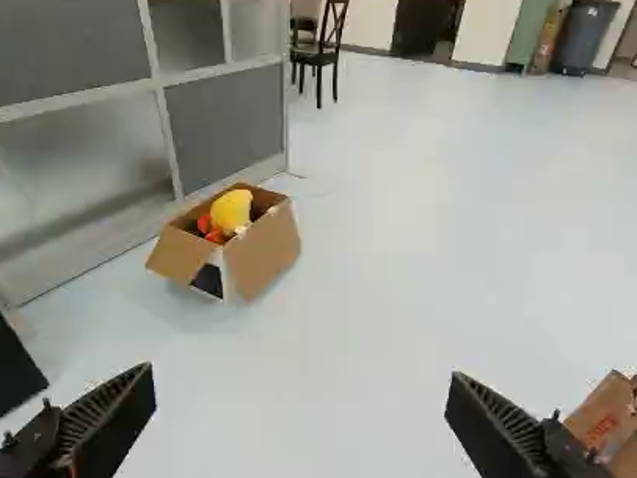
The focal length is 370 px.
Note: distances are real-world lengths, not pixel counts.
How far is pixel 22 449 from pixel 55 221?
1614 millimetres

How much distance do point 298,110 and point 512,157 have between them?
1.946 m

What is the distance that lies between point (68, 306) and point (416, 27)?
694.0 centimetres

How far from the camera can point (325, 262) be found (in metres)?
1.749

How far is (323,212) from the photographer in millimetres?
2152

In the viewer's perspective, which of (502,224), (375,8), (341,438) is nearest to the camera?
(341,438)

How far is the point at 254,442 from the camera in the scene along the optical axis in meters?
0.978

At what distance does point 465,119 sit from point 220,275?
10.590 feet

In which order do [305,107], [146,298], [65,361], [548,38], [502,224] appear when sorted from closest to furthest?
[65,361] < [146,298] < [502,224] < [305,107] < [548,38]

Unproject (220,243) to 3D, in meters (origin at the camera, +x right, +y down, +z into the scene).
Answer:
(-0.372, 0.019, 1.399)

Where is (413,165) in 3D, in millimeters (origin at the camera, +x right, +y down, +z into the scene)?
(660, -509, 2801)

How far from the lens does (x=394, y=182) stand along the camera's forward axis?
99.85 inches

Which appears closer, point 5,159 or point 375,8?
point 5,159

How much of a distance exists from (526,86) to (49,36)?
5.308 meters

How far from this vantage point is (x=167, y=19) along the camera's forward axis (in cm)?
154.8

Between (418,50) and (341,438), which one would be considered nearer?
(341,438)

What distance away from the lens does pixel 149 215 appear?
1782mm

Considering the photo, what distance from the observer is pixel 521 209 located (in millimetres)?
2297

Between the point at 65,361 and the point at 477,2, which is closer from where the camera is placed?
the point at 65,361

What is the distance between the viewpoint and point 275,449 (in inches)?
38.25

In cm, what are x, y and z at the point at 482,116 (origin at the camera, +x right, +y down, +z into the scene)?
(156.5, -115.7, 390.5)

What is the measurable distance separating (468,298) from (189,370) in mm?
1141

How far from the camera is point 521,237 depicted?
2019mm
